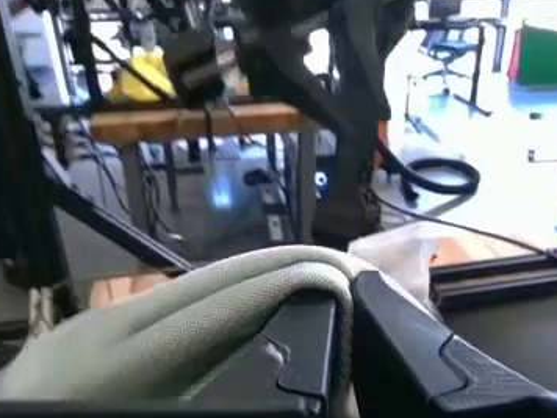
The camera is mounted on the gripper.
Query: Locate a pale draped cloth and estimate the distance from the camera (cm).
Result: (180, 317), 9 centimeters
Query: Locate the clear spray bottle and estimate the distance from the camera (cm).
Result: I can't see the clear spray bottle here.
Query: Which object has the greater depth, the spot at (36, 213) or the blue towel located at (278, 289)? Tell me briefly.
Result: I don't see any blue towel in this image.
